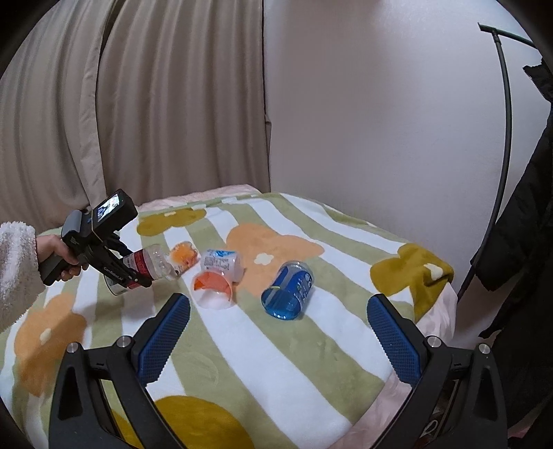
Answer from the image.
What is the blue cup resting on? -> A patterned tablecloth
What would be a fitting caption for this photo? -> Cups on a wavy-patterned tablecloth beside a handheld gripper
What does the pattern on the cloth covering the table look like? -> It has broad, wavy shapes in muted green, mustard yellow, tan and white.
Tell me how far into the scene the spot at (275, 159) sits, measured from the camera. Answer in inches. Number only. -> 45.2
